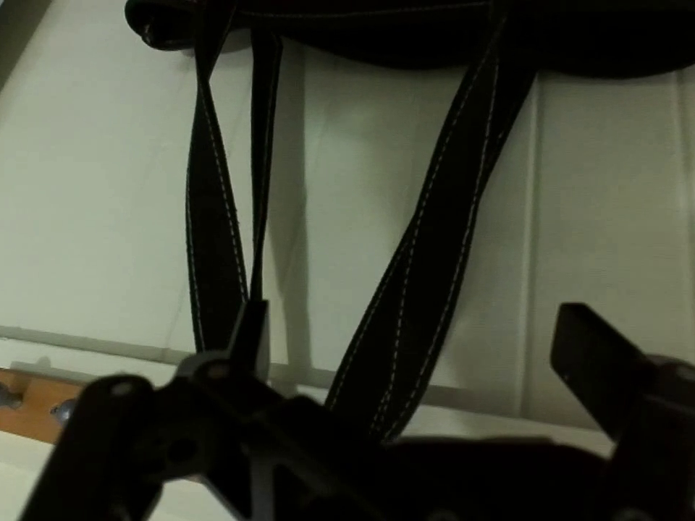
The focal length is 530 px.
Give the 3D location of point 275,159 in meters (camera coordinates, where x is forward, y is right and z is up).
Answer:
(0.441, -0.061, 0.085)

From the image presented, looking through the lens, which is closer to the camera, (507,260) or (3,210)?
(507,260)

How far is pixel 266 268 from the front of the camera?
403 millimetres

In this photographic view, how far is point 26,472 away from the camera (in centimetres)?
38.4

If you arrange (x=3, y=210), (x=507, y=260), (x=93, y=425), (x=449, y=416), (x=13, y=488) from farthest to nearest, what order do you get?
1. (x=3, y=210)
2. (x=13, y=488)
3. (x=507, y=260)
4. (x=449, y=416)
5. (x=93, y=425)

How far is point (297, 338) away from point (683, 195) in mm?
254

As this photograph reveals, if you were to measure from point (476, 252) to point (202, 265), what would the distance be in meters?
0.176

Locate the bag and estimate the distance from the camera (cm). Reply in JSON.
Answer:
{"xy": [436, 32], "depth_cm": 37.3}

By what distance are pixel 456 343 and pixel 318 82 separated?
256mm

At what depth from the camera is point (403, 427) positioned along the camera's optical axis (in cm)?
28.8

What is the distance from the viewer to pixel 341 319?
0.366 m

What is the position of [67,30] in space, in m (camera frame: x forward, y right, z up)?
(0.623, -0.339, 0.280)

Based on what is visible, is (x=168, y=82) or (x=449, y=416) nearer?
(x=449, y=416)

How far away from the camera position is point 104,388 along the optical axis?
10.2cm

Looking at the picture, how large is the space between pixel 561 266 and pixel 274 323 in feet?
0.632

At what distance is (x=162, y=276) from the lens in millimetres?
426

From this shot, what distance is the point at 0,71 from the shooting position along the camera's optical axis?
0.638 m

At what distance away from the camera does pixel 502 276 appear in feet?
1.122
